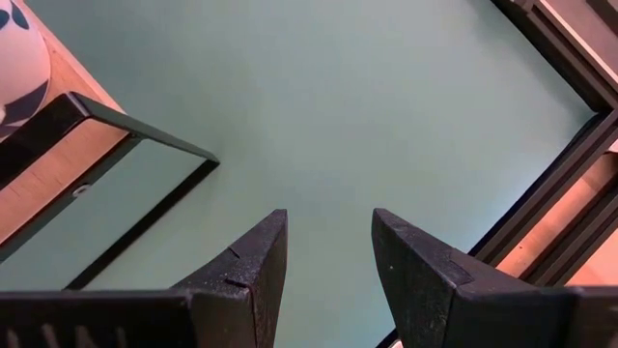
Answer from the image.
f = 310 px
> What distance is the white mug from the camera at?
12 centimeters
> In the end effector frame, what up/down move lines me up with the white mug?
6 centimeters up
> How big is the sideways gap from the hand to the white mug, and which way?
12 centimeters left
